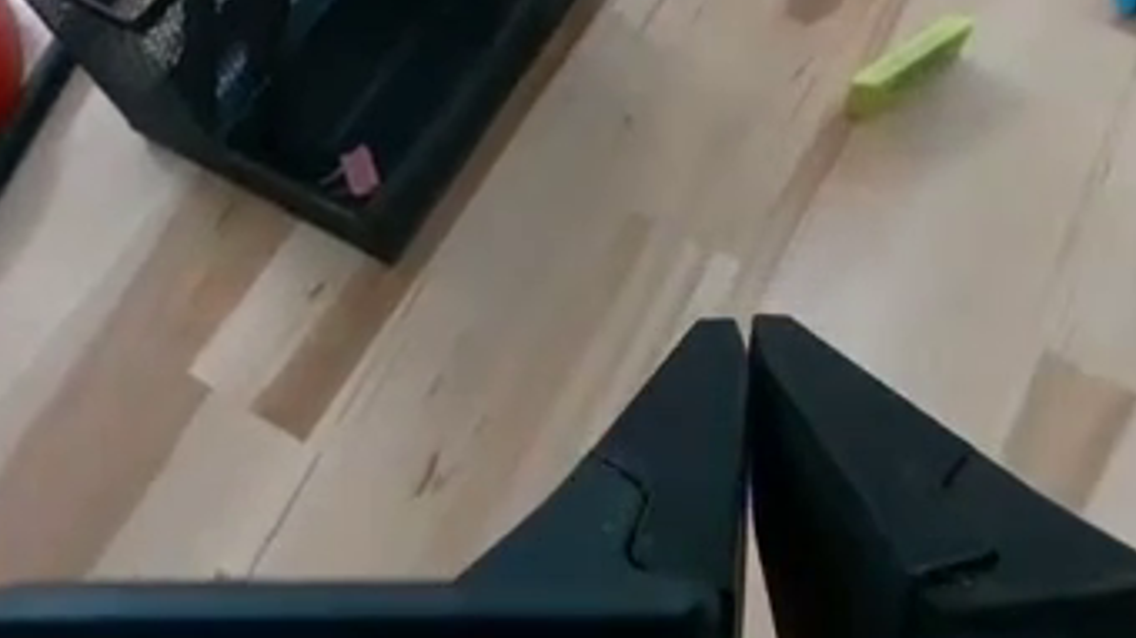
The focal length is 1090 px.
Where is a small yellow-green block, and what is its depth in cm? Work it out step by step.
Pixel: (933, 45)
Endpoints: (846, 111), (972, 17)
Apparent span = √((972 − 846)² + (111 − 17)²) = 157 px
True span ≈ 5.4 cm
Distance from the camera = focal length × true span / apparent span = 1090 × 5.4 / 157 = 37.5 cm
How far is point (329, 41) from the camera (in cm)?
37.5
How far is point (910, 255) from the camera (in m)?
0.348
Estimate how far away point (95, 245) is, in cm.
34.5
